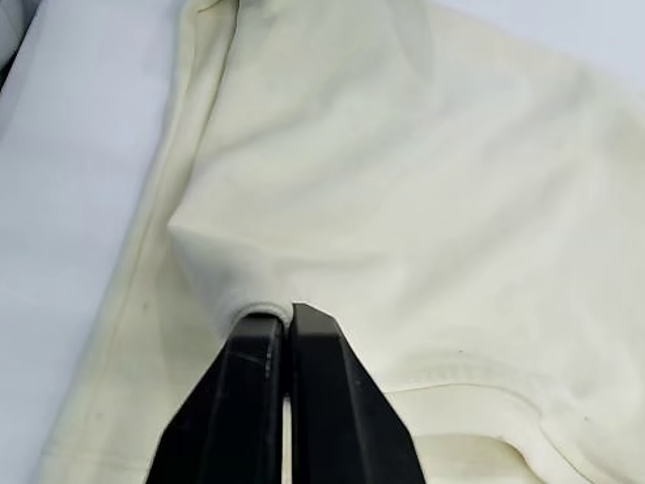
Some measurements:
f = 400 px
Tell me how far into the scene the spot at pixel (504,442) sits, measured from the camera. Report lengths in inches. 5.7 inches
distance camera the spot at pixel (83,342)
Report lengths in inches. 4.9 inches
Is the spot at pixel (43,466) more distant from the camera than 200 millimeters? No
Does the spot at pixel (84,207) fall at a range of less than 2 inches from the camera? No
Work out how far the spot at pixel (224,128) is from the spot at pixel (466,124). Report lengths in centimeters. 11.1 centimeters
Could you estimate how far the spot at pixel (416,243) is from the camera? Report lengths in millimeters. 163 millimeters
